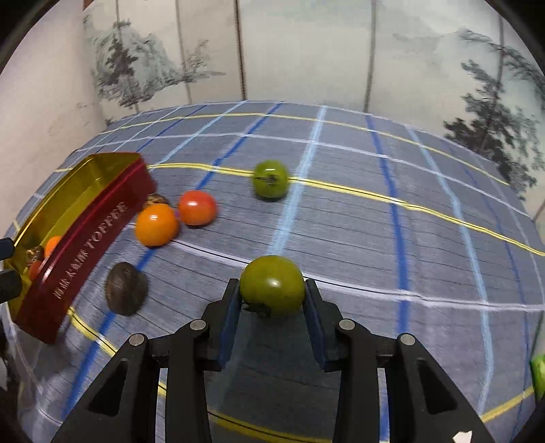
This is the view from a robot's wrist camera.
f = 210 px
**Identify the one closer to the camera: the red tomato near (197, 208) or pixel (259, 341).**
pixel (259, 341)

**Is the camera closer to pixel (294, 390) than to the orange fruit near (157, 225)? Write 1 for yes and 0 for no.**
1

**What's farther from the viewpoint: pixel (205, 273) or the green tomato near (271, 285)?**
pixel (205, 273)

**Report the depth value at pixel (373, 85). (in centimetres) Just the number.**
56.5

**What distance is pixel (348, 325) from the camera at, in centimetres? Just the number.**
7.5

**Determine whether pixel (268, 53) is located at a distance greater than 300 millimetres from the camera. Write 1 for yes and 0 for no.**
1

